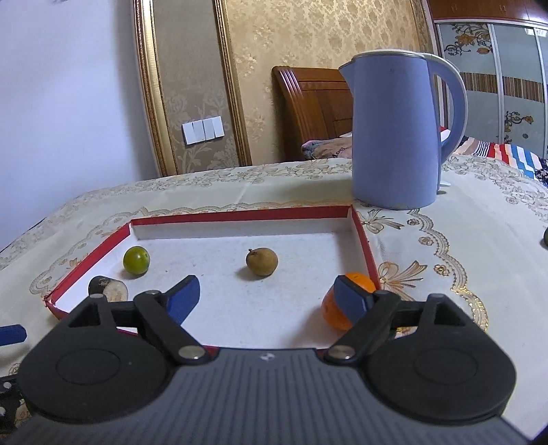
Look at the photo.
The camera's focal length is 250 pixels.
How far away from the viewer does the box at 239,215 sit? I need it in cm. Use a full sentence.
Seen from the camera, the box at 239,215 lies at a depth of 32.0 centimeters.
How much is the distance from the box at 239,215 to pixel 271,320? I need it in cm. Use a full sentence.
distance from the box at 239,215 to pixel 271,320 is roughly 15.5 centimeters
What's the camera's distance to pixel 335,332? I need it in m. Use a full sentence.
Looking through the camera, pixel 335,332 is about 0.176 meters away.
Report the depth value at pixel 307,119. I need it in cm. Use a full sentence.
Seen from the camera, pixel 307,119 lies at a depth of 119.2 centimeters.
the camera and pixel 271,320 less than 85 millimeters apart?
no
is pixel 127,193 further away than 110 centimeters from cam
no
